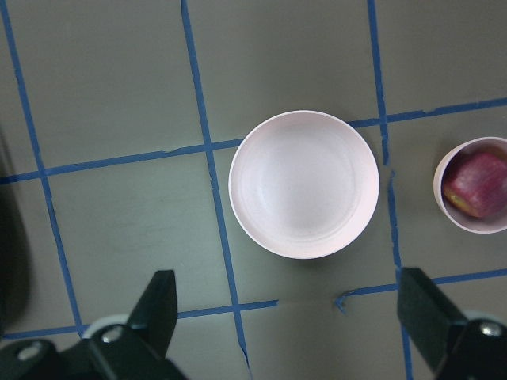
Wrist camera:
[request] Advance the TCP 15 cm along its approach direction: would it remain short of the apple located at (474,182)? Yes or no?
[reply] yes
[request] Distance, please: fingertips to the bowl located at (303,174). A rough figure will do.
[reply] ~35 cm
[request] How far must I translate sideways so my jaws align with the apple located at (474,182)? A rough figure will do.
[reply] 24 cm to the right
